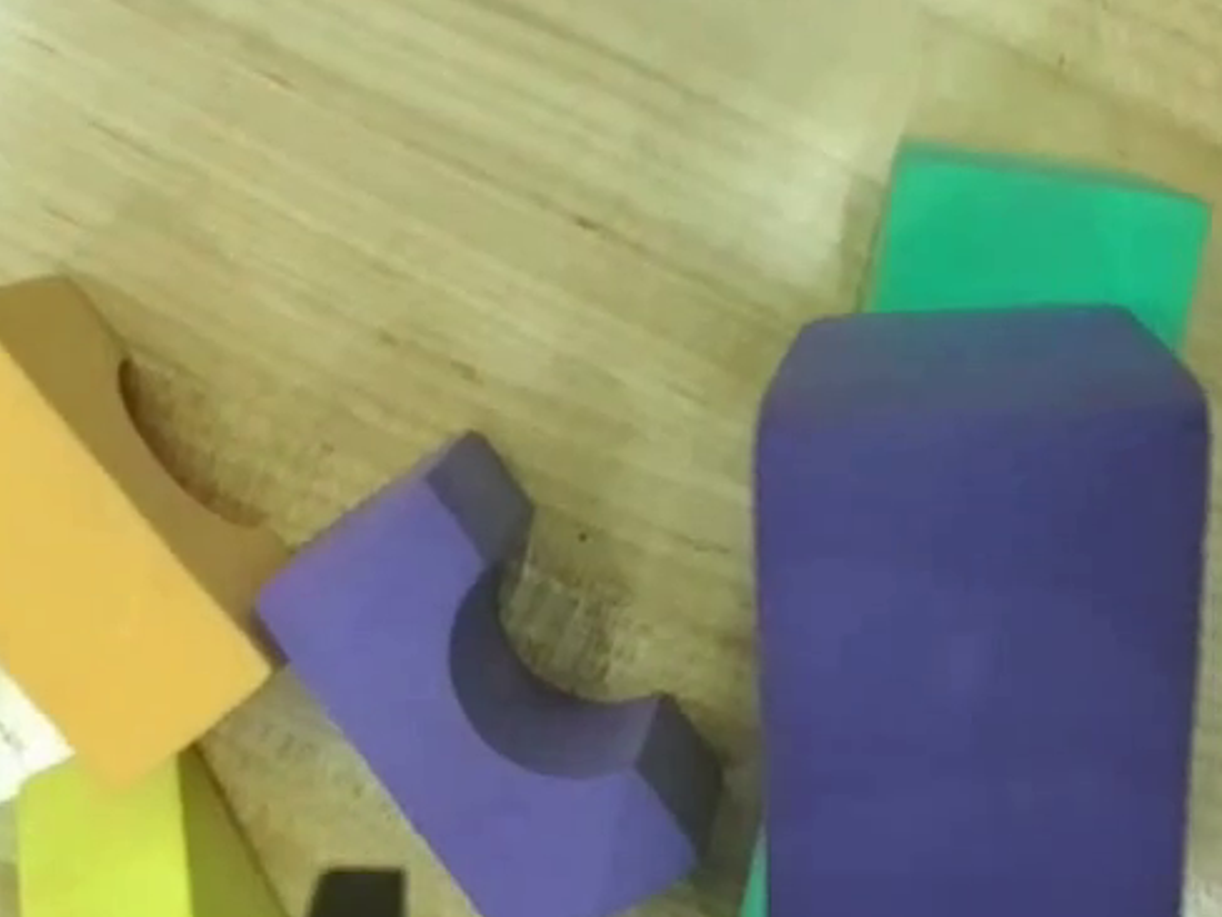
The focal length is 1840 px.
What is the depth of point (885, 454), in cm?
15.0
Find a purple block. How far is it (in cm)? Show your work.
Location: (985, 760)
Edges: (770, 751), (1190, 751)
Size in the image = 1190 - 770 = 420 px
True size ≈ 3.5 cm
Depth = focal length * true size / size in the image = 1840 * 3.5 / 420 = 15.3 cm
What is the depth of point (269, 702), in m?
0.337
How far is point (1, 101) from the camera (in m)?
0.309
